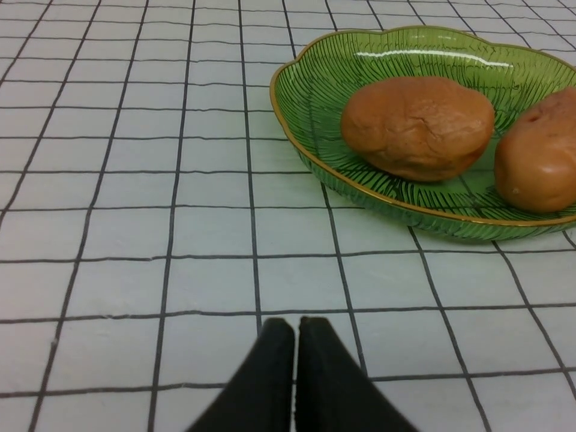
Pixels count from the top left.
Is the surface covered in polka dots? No, it has grid lines.
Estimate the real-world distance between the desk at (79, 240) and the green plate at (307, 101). Roughly 7.9 inches
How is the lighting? The lighting is rather dim, especially toward the bottom of the photo.
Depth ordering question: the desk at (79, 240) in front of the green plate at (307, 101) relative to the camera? Yes
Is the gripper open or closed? It looks closed.
